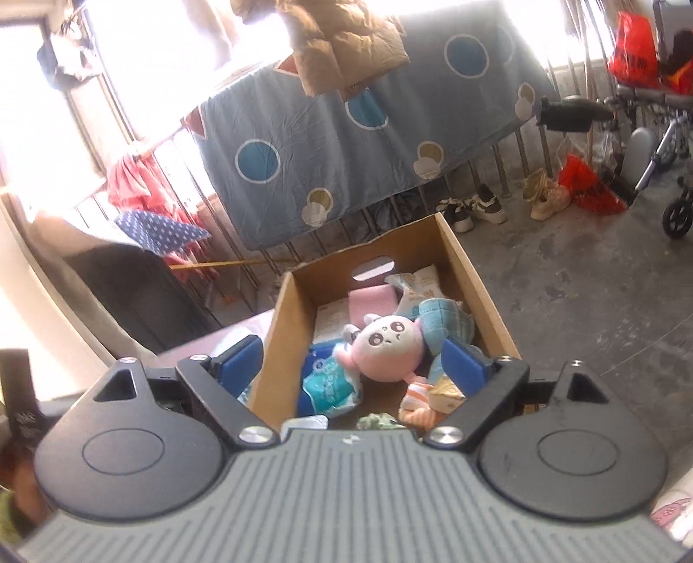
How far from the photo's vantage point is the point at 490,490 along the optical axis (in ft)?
0.14

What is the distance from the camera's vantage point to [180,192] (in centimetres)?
161.8

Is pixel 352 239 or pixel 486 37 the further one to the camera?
pixel 352 239

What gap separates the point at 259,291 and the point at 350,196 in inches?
30.25

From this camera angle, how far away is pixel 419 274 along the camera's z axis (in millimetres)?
549

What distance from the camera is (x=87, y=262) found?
2.333 ft

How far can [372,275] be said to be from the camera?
0.59m

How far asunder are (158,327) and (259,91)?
1.09 meters

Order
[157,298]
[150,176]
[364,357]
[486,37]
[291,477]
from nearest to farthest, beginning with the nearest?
[291,477] → [364,357] → [157,298] → [486,37] → [150,176]

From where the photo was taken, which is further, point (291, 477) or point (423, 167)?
point (423, 167)

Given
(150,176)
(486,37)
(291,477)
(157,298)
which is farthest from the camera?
(150,176)

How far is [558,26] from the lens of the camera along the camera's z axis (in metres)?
1.05

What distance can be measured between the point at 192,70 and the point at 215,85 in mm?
331

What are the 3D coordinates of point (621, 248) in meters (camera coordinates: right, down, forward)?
(1.022, -0.068, 0.911)

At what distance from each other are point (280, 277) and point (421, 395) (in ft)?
4.55

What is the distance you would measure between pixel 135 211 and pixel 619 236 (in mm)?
1850

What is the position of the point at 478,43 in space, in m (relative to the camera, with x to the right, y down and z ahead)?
(0.577, -1.012, 1.137)

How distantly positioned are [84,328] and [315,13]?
1.09m

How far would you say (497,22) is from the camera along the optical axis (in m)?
1.07

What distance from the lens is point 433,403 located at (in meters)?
0.31

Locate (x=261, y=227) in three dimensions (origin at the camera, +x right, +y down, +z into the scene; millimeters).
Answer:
(-465, -202, 1619)

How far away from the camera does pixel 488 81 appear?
1228mm

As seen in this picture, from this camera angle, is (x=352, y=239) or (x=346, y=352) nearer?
(x=346, y=352)
